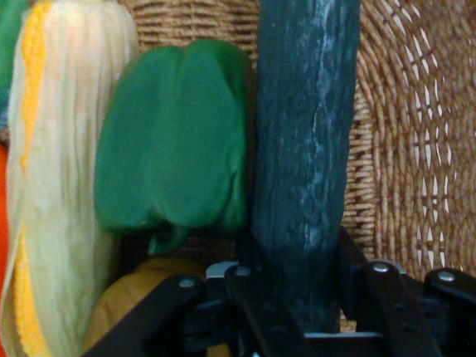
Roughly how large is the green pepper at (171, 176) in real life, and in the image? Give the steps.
Physical size ~ 7.9 cm
Endpoints: (168, 252), (178, 47)
Size in pixels = sqrt((178 - 168)**2 + (252 - 47)**2) = 205 px
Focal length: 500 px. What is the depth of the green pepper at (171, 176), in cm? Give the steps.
Depth = focal length * physical size / size in pixels = 500 * 7.9 / 205 = 19.3 cm
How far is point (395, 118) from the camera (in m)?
0.229
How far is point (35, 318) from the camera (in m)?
0.201
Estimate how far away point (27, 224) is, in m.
0.201
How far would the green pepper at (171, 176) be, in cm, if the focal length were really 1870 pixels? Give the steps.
Depth = focal length * physical size / size in pixels = 1870 * 7.9 / 205 = 72.1 cm
